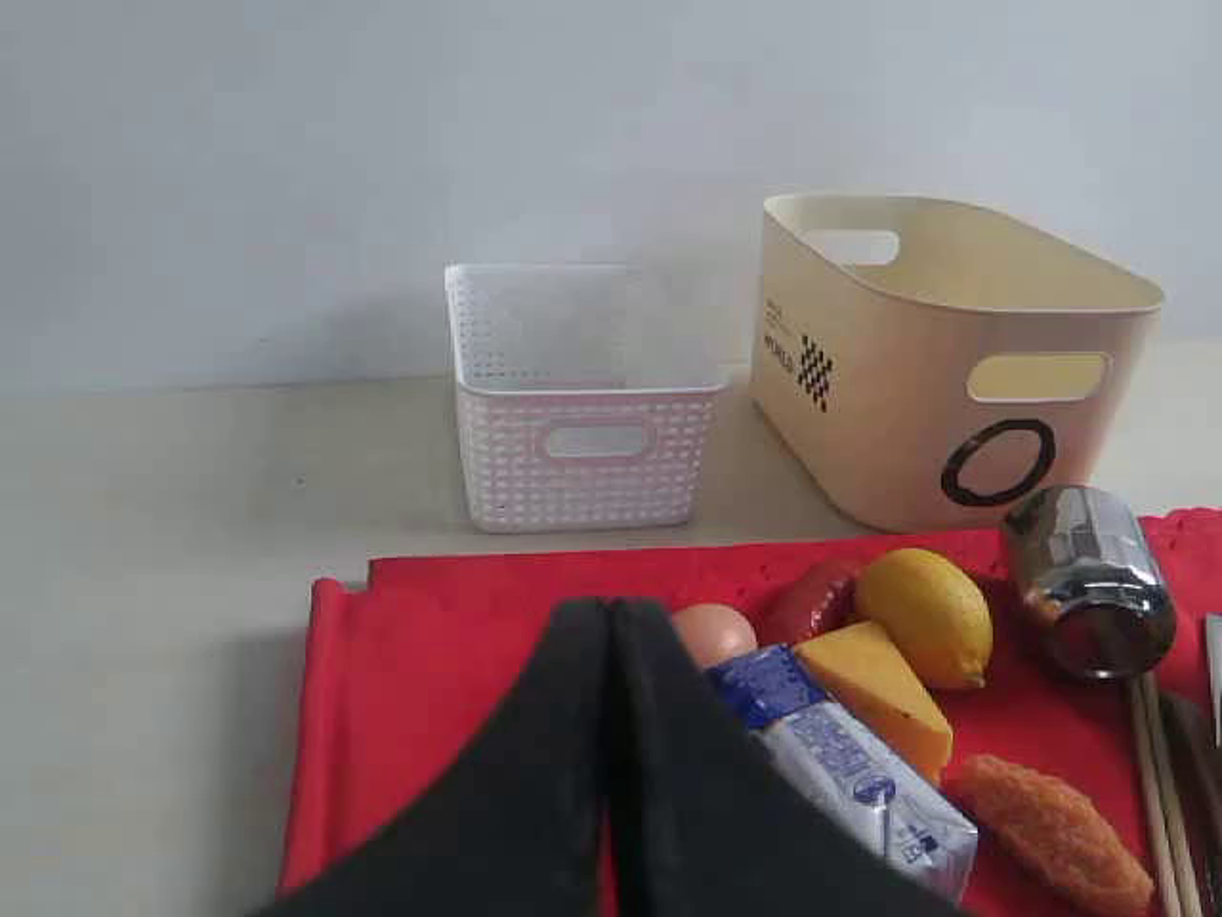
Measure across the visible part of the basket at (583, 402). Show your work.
Actual span ~ 13.3 cm
Edge pixels: (457, 398), (713, 398)
Span in the image = 713 - 457 = 256 px
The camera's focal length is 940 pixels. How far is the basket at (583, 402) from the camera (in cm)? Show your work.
Depth = focal length * actual span / span in the image = 940 * 13.3 / 256 = 48.8 cm
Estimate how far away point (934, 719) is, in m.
0.358
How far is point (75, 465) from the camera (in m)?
0.553
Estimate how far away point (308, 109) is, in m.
0.589
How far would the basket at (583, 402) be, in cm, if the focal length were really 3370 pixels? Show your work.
Depth = focal length * actual span / span in the image = 3370 * 13.3 / 256 = 175.1 cm
